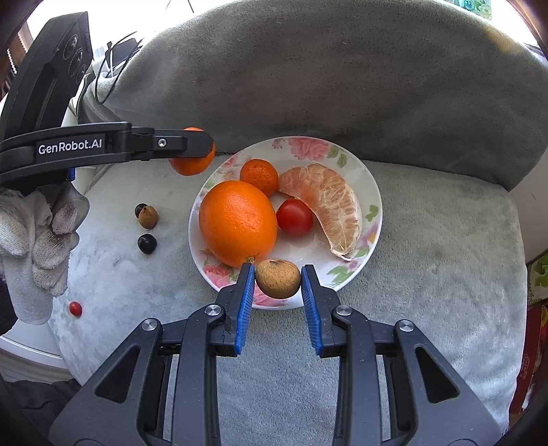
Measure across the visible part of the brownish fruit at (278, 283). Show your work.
Physical size: about 2.3 cm
Edges: (278, 258), (278, 299)
Apparent size = 299 - 258 = 41 px
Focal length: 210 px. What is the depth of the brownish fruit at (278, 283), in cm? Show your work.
Distance from the camera = focal length * physical size / apparent size = 210 * 2.3 / 41 = 11.8 cm
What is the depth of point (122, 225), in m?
0.273
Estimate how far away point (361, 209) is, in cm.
17.0
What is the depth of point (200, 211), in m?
0.173
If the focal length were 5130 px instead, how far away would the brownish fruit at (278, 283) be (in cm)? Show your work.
Distance from the camera = focal length * physical size / apparent size = 5130 * 2.3 / 41 = 287.8 cm
